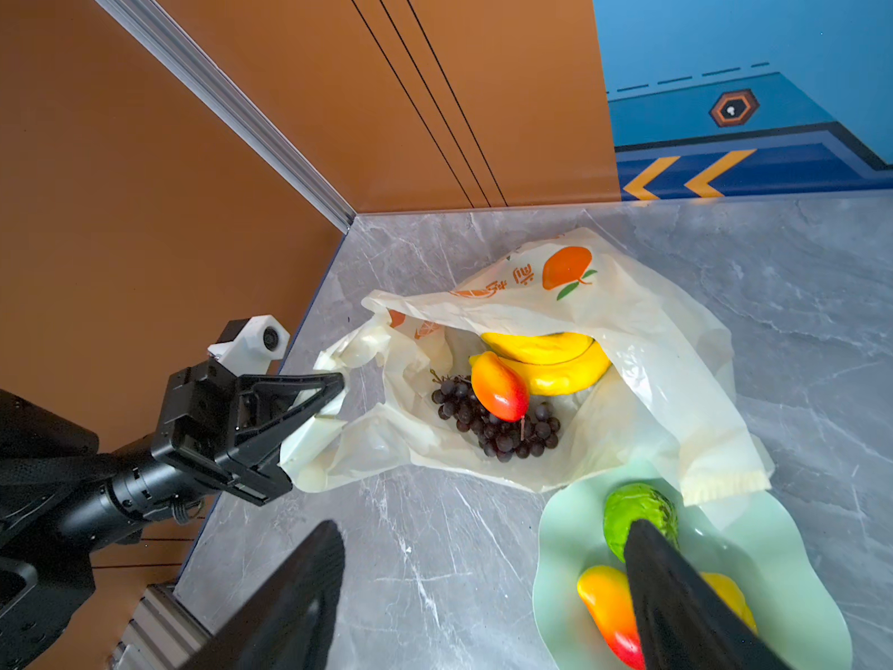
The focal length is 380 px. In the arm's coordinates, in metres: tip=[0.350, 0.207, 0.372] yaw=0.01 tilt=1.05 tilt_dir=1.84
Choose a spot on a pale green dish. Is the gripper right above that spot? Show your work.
Pale green dish: at (756, 552)
Going straight down, the gripper lands at: (630, 551)
Offset right in the image ≈ 0.106 m
Offset up in the image ≈ -0.002 m
Image right, in the arm's axes = (cos(yaw), sin(yaw)) = (cos(0.01), sin(0.01)) = (1.000, 0.010)
Image up, in the arm's axes = (-sin(yaw), cos(yaw)) = (-0.010, 1.000)
Move = offset right · image right + offset up · image up = 0.106 · (1.000, 0.010) + (-0.002) · (-0.010, 1.000) = (0.106, -0.001) m
Target = tip + move = (0.350, 0.207) + (0.106, -0.001) = (0.456, 0.206) m
Length of the move = √(0.106² + (-0.001)²) = 0.106 m
Lined up (within 0.02 m)? 0.106 ≥ 0.02, so no
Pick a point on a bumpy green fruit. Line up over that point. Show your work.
Bumpy green fruit: at (633, 503)
Going straight down, the gripper lands at: (630, 551)
Offset right in the image ≈ 0.016 m
Offset up in the image ≈ 0.035 m
Image right, in the arm's axes = (cos(yaw), sin(yaw)) = (cos(0.01), sin(0.01)) = (1.000, 0.010)
Image up, in the arm's axes = (-sin(yaw), cos(yaw)) = (-0.010, 1.000)
Move = offset right · image right + offset up · image up = 0.016 · (1.000, 0.010) + 0.035 · (-0.010, 1.000) = (0.016, 0.035) m
Target = tip + move = (0.350, 0.207) + (0.016, 0.035) = (0.366, 0.242) m
Length of the move = √(0.016² + 0.035²) = 0.038 m
Lined up before moving (within 0.02 m)? 0.038 ≥ 0.02, so no
